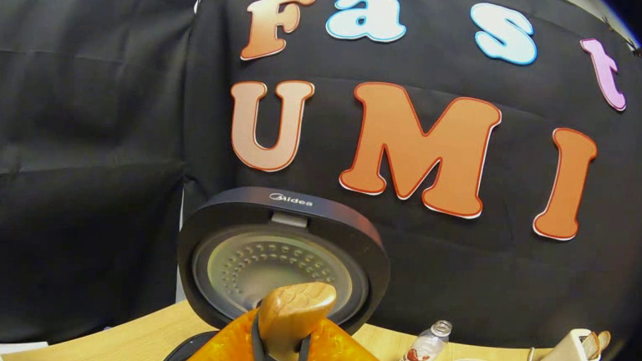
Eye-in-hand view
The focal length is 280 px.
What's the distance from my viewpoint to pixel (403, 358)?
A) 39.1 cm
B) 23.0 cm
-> A)
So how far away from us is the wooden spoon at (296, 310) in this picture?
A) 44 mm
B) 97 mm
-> B)
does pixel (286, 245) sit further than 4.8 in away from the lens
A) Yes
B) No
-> A)
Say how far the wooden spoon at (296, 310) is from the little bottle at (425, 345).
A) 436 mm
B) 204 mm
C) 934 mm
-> A)
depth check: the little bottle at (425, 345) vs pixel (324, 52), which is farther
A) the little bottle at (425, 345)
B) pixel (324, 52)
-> B)
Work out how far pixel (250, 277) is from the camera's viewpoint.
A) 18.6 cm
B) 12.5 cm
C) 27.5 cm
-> C)
